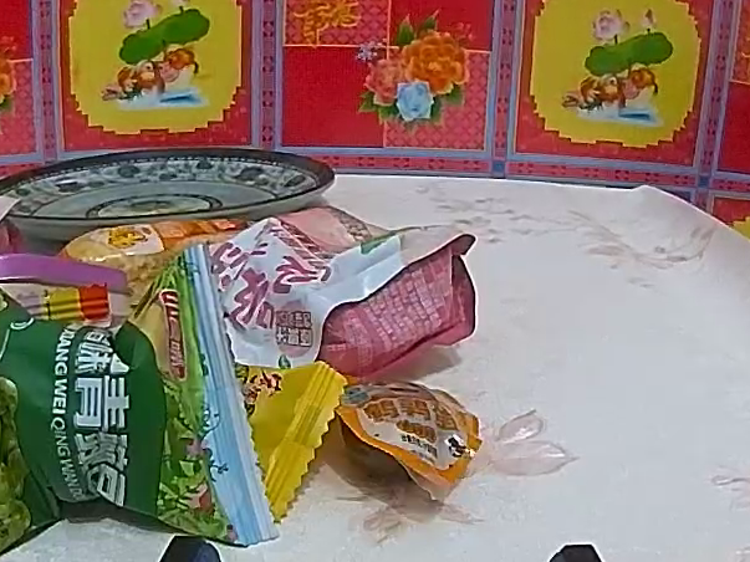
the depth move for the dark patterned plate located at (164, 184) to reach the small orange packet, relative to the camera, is closer
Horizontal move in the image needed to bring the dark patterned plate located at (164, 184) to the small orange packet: right.
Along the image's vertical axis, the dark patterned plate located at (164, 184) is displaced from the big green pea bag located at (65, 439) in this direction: up.
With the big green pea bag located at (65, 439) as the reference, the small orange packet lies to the right in the picture.
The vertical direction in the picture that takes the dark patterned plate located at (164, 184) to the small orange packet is down.
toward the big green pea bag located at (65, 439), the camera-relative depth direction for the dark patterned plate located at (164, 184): closer
